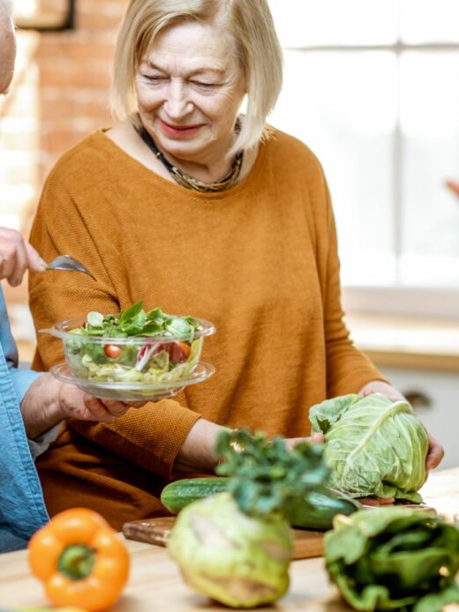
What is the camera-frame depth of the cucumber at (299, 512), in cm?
172.7
